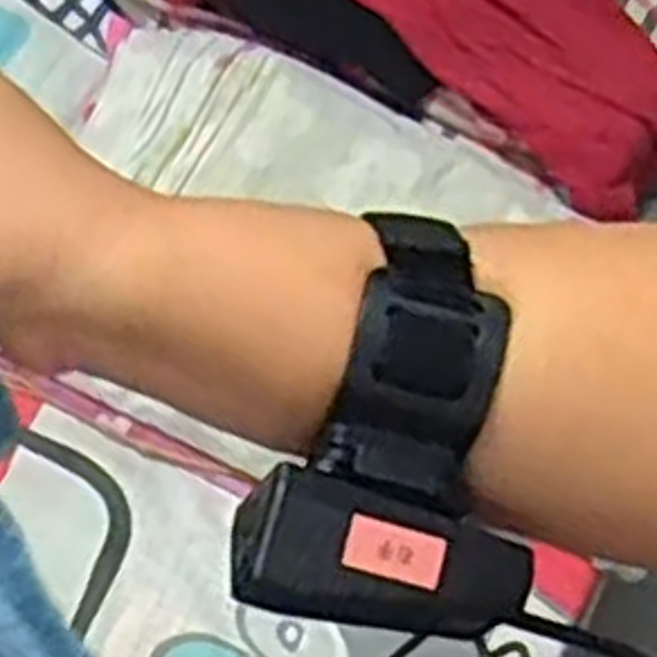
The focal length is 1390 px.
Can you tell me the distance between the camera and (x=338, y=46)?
108.0cm

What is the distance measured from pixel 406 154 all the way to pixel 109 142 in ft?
0.751

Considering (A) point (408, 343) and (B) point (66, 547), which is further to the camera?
(B) point (66, 547)

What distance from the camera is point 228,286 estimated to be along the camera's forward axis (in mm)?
331

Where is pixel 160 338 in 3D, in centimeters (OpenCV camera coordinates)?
(-4.1, 0.2, 33.8)

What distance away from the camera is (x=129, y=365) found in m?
0.347

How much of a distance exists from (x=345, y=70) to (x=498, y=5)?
0.408 feet

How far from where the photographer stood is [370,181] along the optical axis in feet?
3.421

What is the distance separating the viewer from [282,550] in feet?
1.075

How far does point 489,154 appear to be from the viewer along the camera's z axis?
3.506 feet

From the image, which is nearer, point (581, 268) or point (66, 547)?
point (581, 268)

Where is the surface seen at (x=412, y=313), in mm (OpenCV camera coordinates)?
(20, -4, 335)

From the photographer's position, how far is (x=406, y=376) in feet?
1.090

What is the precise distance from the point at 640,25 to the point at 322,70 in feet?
0.826

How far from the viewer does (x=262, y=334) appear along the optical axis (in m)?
0.334

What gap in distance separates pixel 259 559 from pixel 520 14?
0.822m

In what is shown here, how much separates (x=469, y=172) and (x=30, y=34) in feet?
1.490

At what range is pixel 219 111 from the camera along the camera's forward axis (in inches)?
41.04

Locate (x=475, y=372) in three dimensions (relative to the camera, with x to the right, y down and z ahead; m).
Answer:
(0.034, 0.010, 0.334)

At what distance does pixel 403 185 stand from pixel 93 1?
368mm
